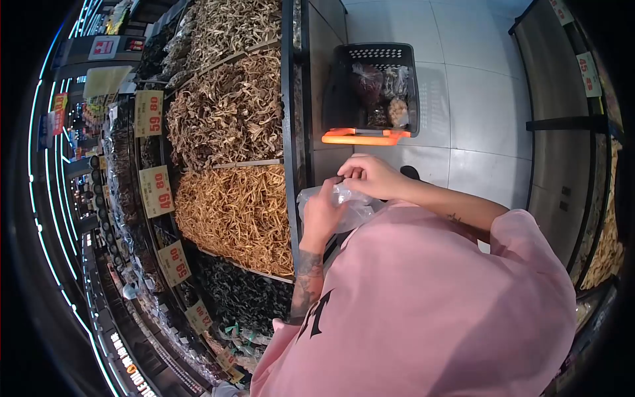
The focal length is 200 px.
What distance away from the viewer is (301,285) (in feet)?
1.285

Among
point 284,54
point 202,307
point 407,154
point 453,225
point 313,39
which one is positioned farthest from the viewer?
point 407,154

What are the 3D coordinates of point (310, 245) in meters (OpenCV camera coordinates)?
(-0.023, 0.100, 0.393)

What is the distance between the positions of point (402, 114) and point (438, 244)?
1011 mm

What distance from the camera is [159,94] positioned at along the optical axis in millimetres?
617

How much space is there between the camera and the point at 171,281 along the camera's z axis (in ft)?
2.423

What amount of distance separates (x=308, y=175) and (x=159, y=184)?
67.4cm

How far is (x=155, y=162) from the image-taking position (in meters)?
0.907

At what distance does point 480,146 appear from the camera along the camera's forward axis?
1094 millimetres

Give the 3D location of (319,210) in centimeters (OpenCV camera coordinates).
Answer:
(-0.5, 2.9, 39.3)

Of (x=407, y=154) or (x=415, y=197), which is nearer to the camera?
(x=415, y=197)

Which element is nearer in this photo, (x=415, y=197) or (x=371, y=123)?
(x=415, y=197)

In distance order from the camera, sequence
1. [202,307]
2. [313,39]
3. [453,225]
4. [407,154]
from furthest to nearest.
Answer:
[407,154] → [202,307] → [313,39] → [453,225]

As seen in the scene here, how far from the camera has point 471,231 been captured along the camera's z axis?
1.002 ft

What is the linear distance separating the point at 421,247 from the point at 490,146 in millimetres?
1464

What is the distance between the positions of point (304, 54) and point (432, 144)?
0.988m

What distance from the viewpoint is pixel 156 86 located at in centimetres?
65.1

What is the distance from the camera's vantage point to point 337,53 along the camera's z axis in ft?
2.628

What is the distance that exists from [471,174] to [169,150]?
185.8cm

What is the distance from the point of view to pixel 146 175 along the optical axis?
0.623 m

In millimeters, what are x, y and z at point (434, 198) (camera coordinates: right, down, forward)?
(193, 6, 313)

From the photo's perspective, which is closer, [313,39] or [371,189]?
[371,189]

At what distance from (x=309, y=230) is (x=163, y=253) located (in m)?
0.820
